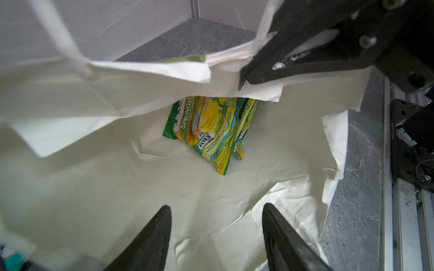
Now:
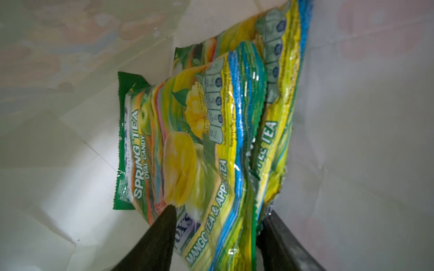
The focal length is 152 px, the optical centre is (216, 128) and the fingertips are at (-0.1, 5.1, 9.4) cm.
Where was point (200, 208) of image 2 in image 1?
[215, 132]
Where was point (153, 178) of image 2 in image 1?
[193, 120]
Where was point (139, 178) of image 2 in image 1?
[185, 119]
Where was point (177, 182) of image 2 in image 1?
[206, 122]
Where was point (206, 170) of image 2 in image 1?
[221, 117]
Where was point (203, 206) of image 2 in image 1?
[216, 131]
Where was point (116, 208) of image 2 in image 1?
[164, 135]
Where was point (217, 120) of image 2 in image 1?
[231, 98]
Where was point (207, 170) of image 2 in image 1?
[221, 117]
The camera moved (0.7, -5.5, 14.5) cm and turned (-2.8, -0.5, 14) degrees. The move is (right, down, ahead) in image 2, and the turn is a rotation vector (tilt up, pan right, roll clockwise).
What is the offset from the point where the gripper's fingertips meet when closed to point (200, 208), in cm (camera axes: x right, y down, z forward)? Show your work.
Same point in image 1: (215, 132)
Lens distortion: small
With the camera's turn undone = (215, 132) rotated by (2.8, 0.5, -14) degrees = (216, 125)
Disparity in y = 125 - 208 = -83 px
Pixels from centre = 125 - 128 = -3 px
Depth = (focal length * move down - pixels from centre * move ahead) / disparity = (152 * (-5.5) - (-3) * 14.5) / (-83) = (-836 - (-43.5)) / (-83) = -792.5 / (-83) = 9.5 cm
Right of the camera: about -1.0 cm
Down from the camera: about 4.7 cm
Offset = (right, down, depth) - fingertips = (-1.0, 4.7, 9.5) - (-0.1, 5.1, 9.4) = (-0.9, -0.4, 0.1) cm
Between the fingers? yes
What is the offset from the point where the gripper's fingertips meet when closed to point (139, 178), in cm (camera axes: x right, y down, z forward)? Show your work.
Same point in image 1: (185, 119)
Lens distortion: small, but non-square pixels can throw off triangulation
Estimated depth: about 14.8 cm
Right of the camera: about -7.6 cm
Down from the camera: about 4.6 cm
Offset = (right, down, depth) - fingertips = (-7.6, 4.6, 14.8) - (-0.1, 5.1, 9.4) = (-7.5, -0.5, 5.4) cm
Between the fingers? no
